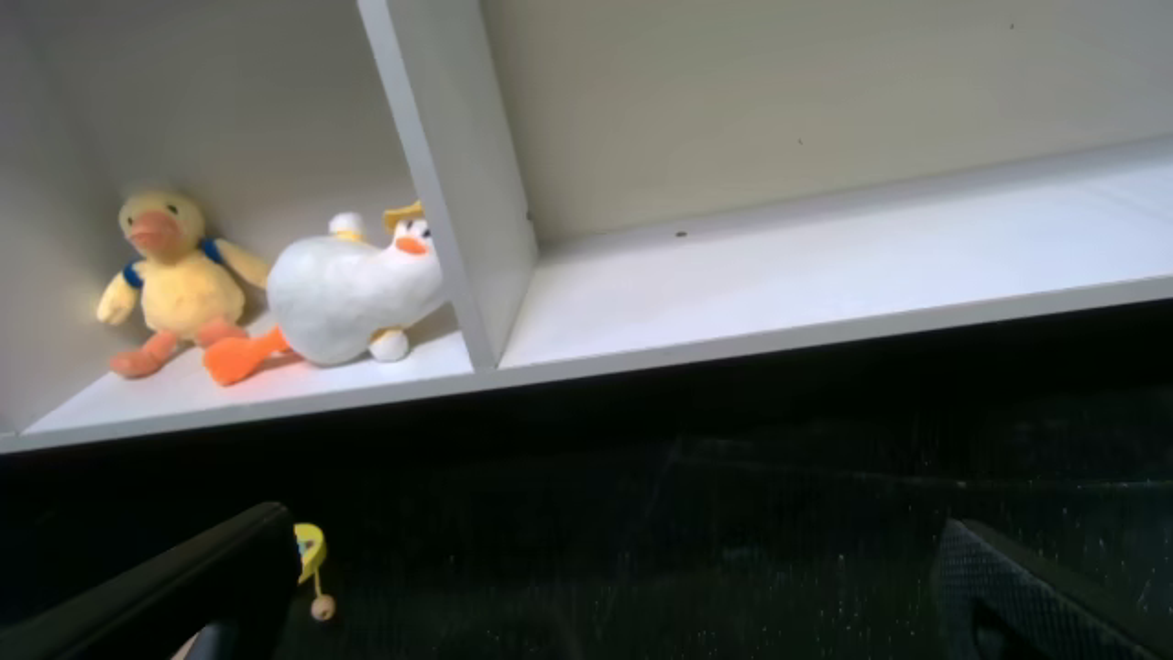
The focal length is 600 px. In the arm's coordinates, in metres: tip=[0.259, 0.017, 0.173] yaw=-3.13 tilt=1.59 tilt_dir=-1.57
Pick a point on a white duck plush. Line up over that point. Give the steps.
White duck plush: pixel (356, 292)
Where the gripper would land: below the picture
Error right in the picture ~ -0.142 m
Error up in the picture ~ 0.241 m
Picture right, in the arm's axes = (cos(yaw), sin(yaw)) = (cos(-3.13), sin(-3.13)) = (-1.000, -0.012)
Picture up, in the arm's axes = (-sin(yaw), cos(yaw)) = (0.012, -1.000)
Move = error right * picture right + error up * picture up = -0.142 * (-1.000, -0.012) + 0.241 * (0.012, -1.000) = (0.145, -0.239) m
New position = tip + move = (0.259, 0.017) + (0.145, -0.239) = (0.404, -0.222) m
Length of the move = sqrt(0.145**2 + (-0.239)**2) = 0.280 m
Lined up before the move (within 0.02 m)? 0.280 >= 0.02, so no
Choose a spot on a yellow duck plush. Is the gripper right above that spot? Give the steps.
Yellow duck plush: pixel (193, 296)
Where the gripper would land: below the picture
Error right in the picture ~ -0.300 m
Error up in the picture ~ 0.321 m
Picture right, in the arm's axes = (cos(yaw), sin(yaw)) = (cos(-3.13), sin(-3.13)) = (-1.000, -0.012)
Picture up, in the arm's axes = (-sin(yaw), cos(yaw)) = (0.012, -1.000)
Move = error right * picture right + error up * picture up = -0.300 * (-1.000, -0.012) + 0.321 * (0.012, -1.000) = (0.304, -0.317) m
New position = tip + move = (0.259, 0.017) + (0.304, -0.317) = (0.563, -0.300) m
Length of the move = sqrt(0.304**2 + (-0.317)**2) = 0.439 m
Lined up (within 0.02 m)? 0.439 >= 0.02, so no
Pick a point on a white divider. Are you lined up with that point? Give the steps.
White divider: pixel (433, 57)
Where the gripper would land: below the picture
Error right in the picture ~ -0.063 m
Error up in the picture ~ 0.255 m
Picture right, in the arm's axes = (cos(yaw), sin(yaw)) = (cos(-3.13), sin(-3.13)) = (-1.000, -0.012)
Picture up, in the arm's axes = (-sin(yaw), cos(yaw)) = (0.012, -1.000)
Move = error right * picture right + error up * picture up = -0.063 * (-1.000, -0.012) + 0.255 * (0.012, -1.000) = (0.066, -0.254) m
New position = tip + move = (0.259, 0.017) + (0.066, -0.254) = (0.325, -0.237) m
Length of the move = sqrt(0.066**2 + (-0.254)**2) = 0.262 m
Lined up (within 0.02 m)? 0.262 >= 0.02, so no
